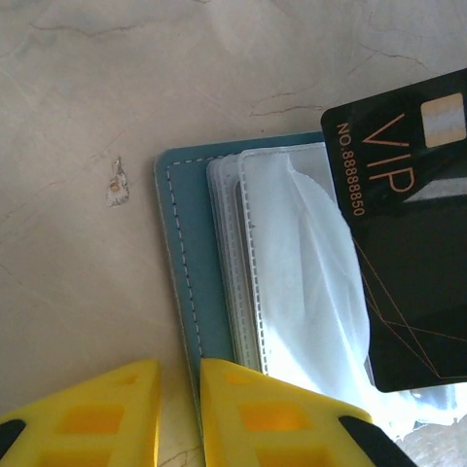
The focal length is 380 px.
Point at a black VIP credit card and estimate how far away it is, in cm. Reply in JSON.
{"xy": [411, 148], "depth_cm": 9.1}
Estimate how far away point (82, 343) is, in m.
0.087
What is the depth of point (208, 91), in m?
0.100
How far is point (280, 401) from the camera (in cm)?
6.9
